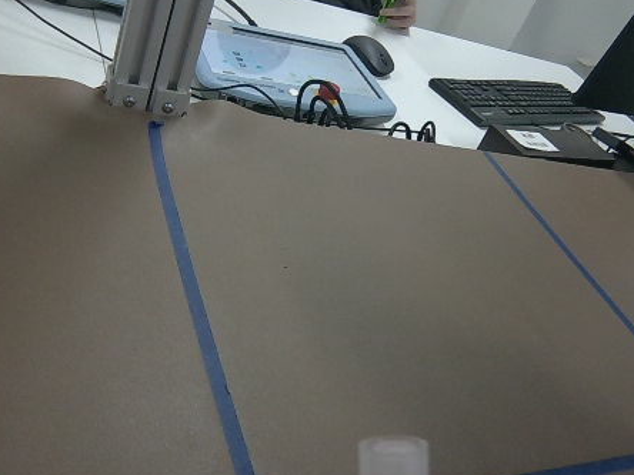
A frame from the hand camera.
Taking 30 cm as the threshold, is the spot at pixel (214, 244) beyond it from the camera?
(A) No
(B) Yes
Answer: B
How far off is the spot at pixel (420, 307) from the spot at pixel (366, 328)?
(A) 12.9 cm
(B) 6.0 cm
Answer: B
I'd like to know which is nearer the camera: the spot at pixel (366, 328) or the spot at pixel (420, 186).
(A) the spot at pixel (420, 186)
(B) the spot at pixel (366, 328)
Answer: B
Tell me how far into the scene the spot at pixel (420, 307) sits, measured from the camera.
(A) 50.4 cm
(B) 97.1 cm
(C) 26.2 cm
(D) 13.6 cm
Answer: A
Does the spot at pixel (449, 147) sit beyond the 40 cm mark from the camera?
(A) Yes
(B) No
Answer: A
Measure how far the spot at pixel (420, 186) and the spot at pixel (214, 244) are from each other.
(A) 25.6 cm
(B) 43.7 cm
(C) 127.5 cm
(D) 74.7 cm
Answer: A
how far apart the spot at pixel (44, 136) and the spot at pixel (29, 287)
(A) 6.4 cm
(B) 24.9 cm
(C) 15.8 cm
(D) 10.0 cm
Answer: C
